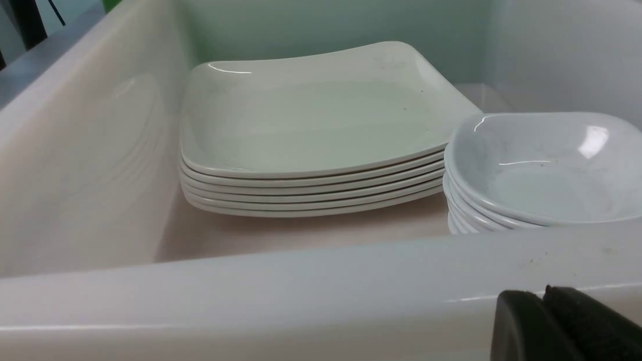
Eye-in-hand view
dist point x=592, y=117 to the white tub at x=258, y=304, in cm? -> 29.3 cm
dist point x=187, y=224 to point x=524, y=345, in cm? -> 35.2 cm
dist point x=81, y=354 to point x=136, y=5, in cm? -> 36.9 cm
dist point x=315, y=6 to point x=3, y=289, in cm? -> 48.6 cm
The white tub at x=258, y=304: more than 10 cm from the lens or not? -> yes
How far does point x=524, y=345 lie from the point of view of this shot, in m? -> 0.093 m
